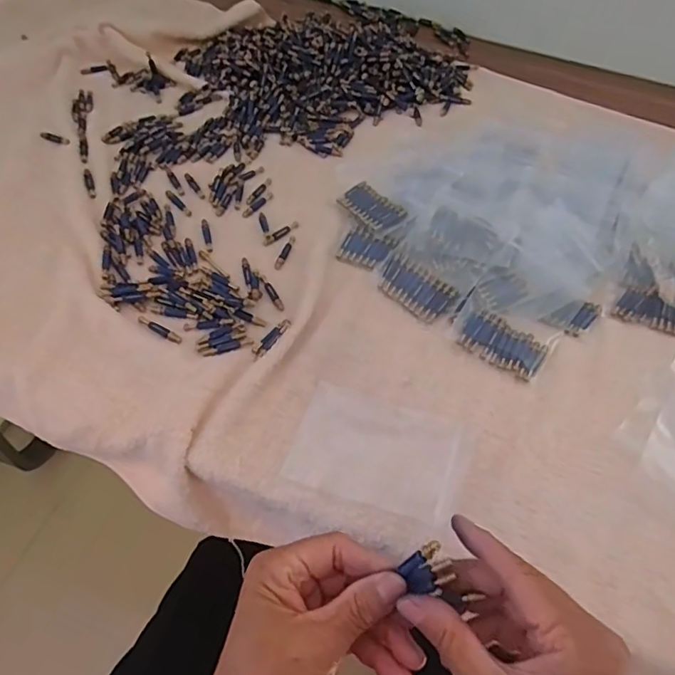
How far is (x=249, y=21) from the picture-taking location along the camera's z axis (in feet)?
2.333

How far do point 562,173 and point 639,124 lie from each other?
16.0cm

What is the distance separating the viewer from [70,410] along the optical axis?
0.392m

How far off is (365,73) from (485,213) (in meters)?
0.270

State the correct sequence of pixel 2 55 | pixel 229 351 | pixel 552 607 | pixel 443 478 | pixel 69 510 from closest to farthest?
pixel 552 607, pixel 443 478, pixel 229 351, pixel 2 55, pixel 69 510

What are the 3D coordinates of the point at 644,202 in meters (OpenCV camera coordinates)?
(0.288, -0.126, 0.512)

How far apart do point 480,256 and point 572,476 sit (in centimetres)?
19.6

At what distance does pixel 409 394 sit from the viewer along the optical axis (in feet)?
1.352

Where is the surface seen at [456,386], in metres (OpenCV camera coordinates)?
(0.092, 0.038, 0.423)

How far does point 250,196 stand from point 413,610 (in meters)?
0.402

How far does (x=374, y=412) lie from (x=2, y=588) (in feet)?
3.144

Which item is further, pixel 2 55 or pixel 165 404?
pixel 2 55

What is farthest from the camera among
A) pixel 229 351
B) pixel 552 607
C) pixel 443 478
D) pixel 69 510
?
pixel 69 510

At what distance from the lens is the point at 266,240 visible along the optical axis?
499 mm

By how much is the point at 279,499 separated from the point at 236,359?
0.374ft

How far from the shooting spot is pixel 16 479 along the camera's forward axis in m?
1.097

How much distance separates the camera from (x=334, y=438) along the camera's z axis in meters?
0.388

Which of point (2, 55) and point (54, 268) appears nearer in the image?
point (54, 268)

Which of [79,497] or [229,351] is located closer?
[229,351]

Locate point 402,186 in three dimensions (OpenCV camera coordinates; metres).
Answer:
(0.064, -0.149, 0.536)

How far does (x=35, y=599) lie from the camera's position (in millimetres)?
1003

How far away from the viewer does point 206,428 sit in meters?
0.383

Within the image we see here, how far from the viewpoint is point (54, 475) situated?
3.630ft
